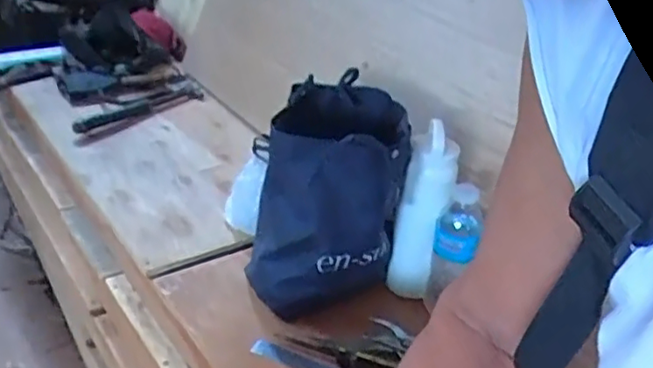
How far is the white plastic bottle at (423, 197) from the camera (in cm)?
81.2
